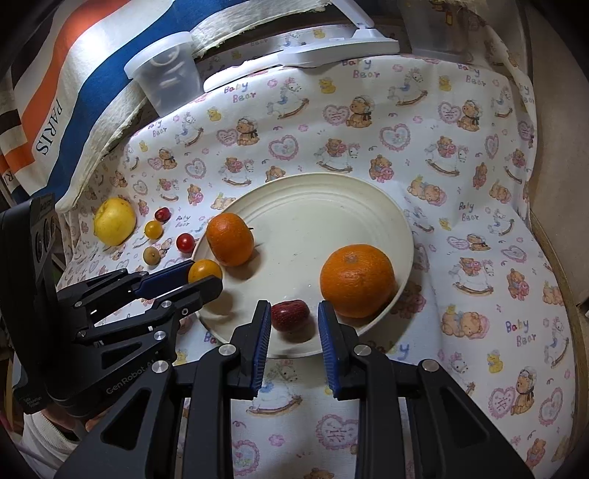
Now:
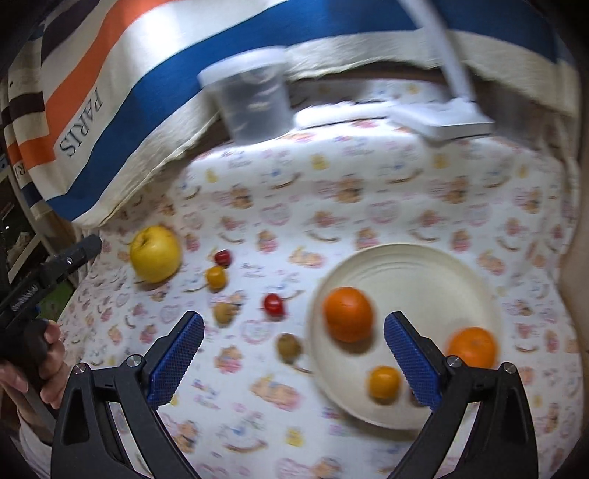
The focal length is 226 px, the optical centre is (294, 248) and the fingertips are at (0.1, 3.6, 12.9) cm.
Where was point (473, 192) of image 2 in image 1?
[381, 113]
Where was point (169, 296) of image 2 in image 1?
[123, 254]
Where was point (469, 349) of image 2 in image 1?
[342, 266]
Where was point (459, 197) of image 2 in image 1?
[364, 120]
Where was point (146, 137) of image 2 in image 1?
[93, 126]
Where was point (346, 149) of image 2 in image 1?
[234, 97]
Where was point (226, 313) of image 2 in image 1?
[150, 255]
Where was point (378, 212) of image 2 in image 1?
[279, 148]
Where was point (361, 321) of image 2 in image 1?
[233, 244]
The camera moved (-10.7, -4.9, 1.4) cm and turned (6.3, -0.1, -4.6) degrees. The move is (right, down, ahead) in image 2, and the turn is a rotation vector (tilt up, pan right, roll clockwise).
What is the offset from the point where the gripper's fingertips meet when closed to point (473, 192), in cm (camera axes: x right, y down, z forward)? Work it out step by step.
In image 1: (381, 113)
Lens distortion: too large to triangulate
Depth ≈ 20.0 cm
Right of the camera ≈ 21.2 cm
Down from the camera ≈ -6.6 cm
Offset = (right, down, depth) - fingertips = (21.2, -6.6, 20.0) - (0.1, 3.6, 12.9) = (21.1, -10.2, 7.1) cm
Between the fingers? no
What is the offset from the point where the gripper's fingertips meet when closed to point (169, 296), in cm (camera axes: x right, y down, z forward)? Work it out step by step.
In image 1: (123, 254)
Lens distortion: too large to triangulate
Depth ≈ 28.7 cm
Right of the camera ≈ -18.1 cm
Down from the camera ≈ 6.9 cm
Offset = (right, down, depth) - fingertips = (-18.1, 6.9, 28.7) - (0.1, 3.6, 12.9) = (-18.2, 3.3, 15.8) cm
Between the fingers? no
